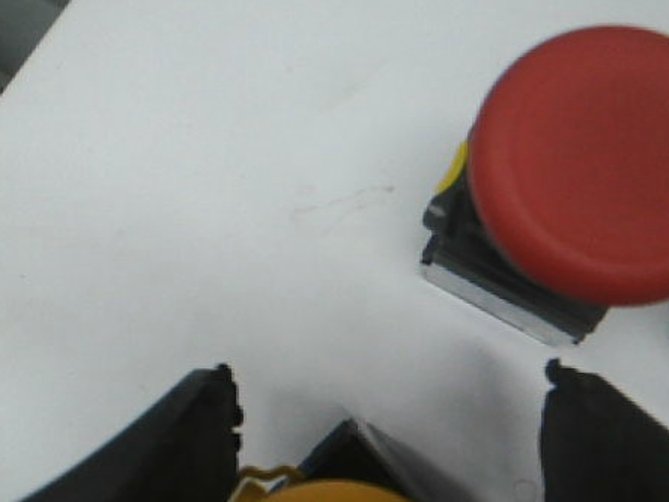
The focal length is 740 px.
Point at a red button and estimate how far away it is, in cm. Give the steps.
Location: (617, 151)
Edges: (572, 297), (660, 34)
Span in the image = sqrt((660 - 572)^2 + (297 - 34)^2) = 277 px
True span: about 3.8 cm
Depth = focal length * true span / span in the image = 740 * 3.8 / 277 = 10.2 cm
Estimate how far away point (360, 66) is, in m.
0.18
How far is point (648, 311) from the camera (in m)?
0.17
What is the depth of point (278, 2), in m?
0.18
